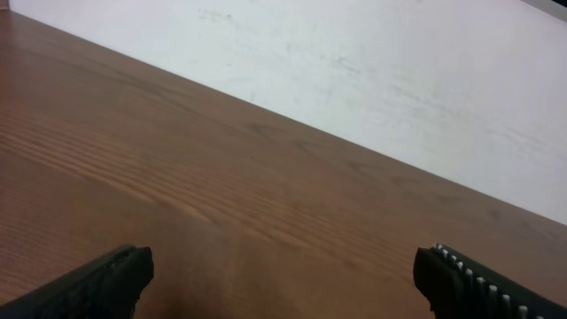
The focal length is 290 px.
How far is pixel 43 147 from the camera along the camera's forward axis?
1.021 feet

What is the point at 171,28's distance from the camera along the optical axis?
55.5 centimetres

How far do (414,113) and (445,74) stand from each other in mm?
93

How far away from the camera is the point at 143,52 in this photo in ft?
1.910

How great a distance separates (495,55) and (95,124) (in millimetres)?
686

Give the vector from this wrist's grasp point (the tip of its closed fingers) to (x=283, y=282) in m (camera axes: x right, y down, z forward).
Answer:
(-0.002, 0.089, 0.191)

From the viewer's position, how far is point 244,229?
0.324 meters

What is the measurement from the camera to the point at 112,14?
1.806 ft

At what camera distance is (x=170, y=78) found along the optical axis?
1.876 ft

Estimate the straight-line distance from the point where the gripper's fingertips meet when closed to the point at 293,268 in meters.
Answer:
0.225

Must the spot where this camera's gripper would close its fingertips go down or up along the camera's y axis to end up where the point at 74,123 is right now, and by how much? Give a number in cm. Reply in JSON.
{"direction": "up", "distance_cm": 7.9}

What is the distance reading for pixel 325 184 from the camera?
462 mm

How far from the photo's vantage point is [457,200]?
0.599 meters

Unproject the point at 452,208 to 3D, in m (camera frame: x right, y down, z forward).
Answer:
(0.325, 0.096, 0.559)

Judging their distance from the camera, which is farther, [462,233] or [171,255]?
[462,233]

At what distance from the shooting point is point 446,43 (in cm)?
53.5

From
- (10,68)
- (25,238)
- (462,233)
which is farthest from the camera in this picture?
(462,233)

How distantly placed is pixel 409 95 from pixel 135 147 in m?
0.510

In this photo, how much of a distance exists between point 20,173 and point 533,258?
30.08 inches

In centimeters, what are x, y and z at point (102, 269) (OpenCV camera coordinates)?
(-4.6, 2.8, 7.2)

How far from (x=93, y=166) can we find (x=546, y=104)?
795mm

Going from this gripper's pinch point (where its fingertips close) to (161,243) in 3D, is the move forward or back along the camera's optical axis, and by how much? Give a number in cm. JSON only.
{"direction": "forward", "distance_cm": 17.6}

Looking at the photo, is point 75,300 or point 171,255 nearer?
point 75,300

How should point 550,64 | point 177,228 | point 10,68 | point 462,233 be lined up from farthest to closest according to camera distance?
point 550,64 → point 462,233 → point 10,68 → point 177,228

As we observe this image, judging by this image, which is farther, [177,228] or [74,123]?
[74,123]

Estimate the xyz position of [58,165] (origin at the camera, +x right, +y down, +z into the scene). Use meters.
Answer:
(-0.239, 0.006, 0.300)

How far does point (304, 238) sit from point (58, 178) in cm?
26.8
